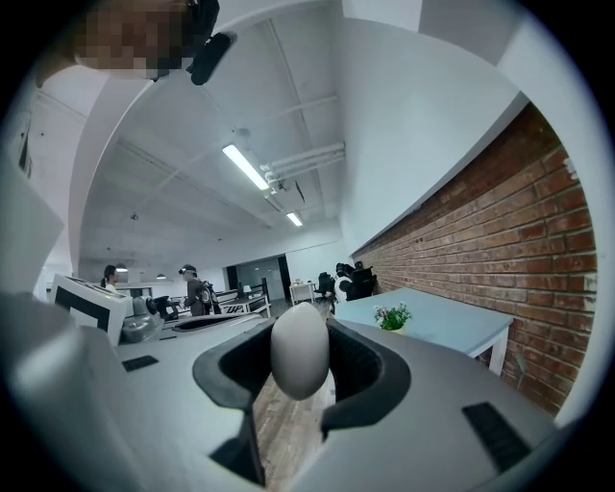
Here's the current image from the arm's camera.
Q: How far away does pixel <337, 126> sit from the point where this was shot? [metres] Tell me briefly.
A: 1.79 m from the camera.
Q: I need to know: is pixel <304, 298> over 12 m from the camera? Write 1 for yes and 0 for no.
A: 0
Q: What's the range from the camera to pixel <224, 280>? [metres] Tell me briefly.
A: About 5.25 m from the camera.
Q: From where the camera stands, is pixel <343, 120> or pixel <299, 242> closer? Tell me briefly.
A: Should be pixel <343, 120>.
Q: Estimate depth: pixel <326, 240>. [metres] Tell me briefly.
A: Looks like 5.77 m.
